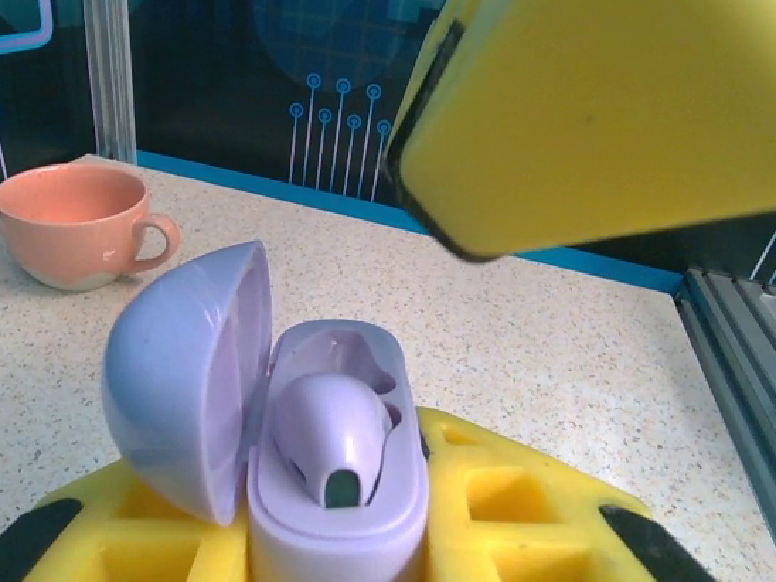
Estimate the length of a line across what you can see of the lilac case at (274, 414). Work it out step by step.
True size ≈ 4.1 cm
Endpoints: (140, 296), (422, 545)
Size in the image = √((422 − 140)² + (545 − 296)²) = 376 px
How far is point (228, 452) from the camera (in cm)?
5.8
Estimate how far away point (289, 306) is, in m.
0.47
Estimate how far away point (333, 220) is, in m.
0.62
